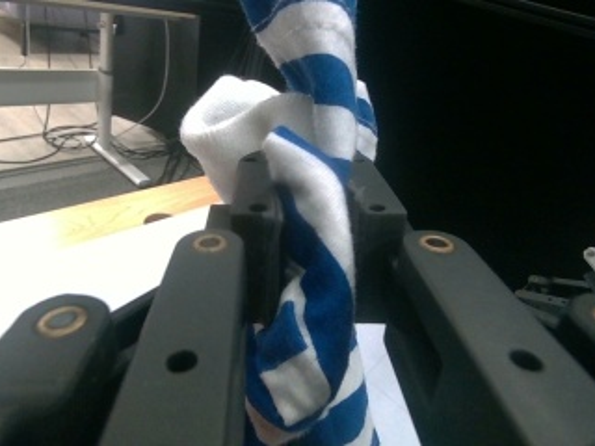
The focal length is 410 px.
Input: Camera-to-cloth located at (317, 233) range?
Output: 9 cm
Input: Say which is nearer to the lens: point (430, 99) or point (558, 112).
Output: Point (558, 112)
Input: How far is point (424, 402) from me, looking through this camera?
Output: 7 cm
Input: What distance is point (289, 151) from the camera at?
Output: 9 cm
Input: Estimate depth: point (348, 38).
Output: 10 cm
Input: Are the camera and point (304, 86) more than 23 cm apart?
Output: No
Input: how far between point (348, 38) and the cloth located at (317, 233)
Output: 5 cm
Input: How far away does point (586, 88) sit from the point where this was shot?
Output: 87 cm
